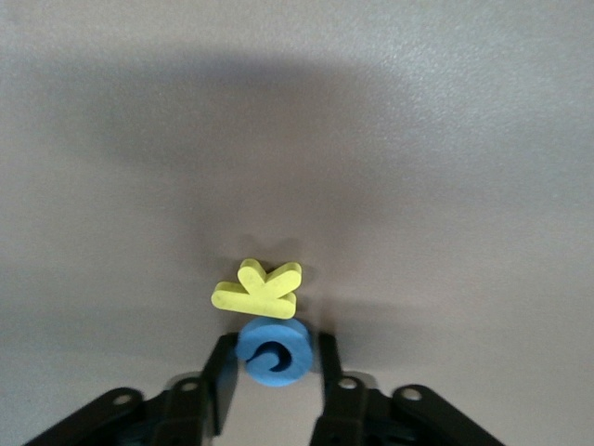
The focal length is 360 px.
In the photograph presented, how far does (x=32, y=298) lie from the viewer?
154 millimetres

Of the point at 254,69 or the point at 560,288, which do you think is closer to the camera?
the point at 254,69

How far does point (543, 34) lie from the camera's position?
11.1 centimetres

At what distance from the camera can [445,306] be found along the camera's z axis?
5.70 inches

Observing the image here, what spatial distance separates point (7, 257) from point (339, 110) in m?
0.15

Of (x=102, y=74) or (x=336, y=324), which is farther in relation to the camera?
(x=336, y=324)

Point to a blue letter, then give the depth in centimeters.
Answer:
(275, 350), 14.6 centimeters

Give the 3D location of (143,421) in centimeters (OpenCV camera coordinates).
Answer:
(-4.7, 5.9, 10.6)

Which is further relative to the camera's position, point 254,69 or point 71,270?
point 71,270

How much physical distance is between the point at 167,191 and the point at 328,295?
0.07m

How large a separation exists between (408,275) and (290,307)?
48mm

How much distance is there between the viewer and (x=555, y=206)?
0.13m

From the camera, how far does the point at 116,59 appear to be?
12.0cm

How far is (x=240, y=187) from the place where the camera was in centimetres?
13.3

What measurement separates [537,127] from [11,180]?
0.19 m

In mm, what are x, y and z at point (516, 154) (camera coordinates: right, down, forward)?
(76, -24, 124)

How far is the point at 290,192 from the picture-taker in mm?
133

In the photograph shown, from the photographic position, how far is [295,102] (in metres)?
0.12
